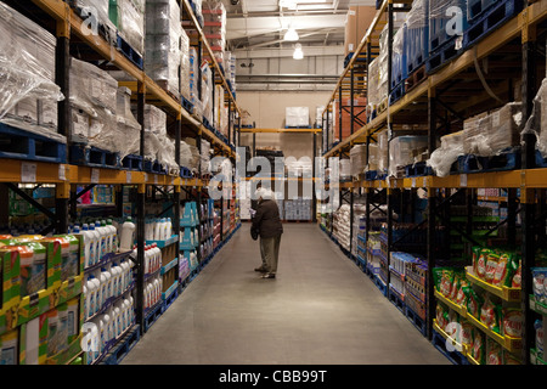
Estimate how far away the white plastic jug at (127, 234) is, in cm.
441.0
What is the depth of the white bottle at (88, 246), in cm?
324.6
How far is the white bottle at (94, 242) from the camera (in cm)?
339.3
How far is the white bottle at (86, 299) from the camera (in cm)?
319.0
